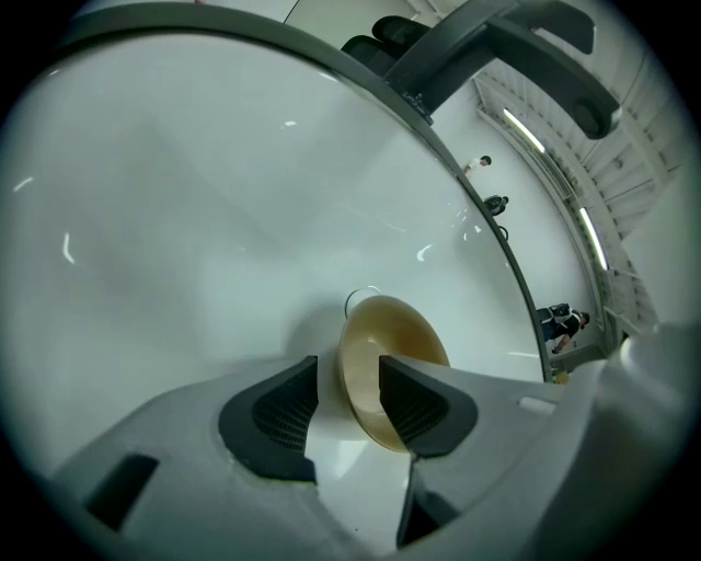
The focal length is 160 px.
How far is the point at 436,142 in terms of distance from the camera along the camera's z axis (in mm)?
114

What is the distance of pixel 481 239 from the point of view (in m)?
0.243

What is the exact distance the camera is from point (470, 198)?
22.9 centimetres

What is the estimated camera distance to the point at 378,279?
0.645 feet

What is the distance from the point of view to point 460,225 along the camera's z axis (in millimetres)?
247

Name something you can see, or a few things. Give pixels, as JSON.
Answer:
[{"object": "bowl", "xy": [403, 336]}]

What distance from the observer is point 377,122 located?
7.8 cm

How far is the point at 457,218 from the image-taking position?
0.785 feet

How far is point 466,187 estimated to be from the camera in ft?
0.682
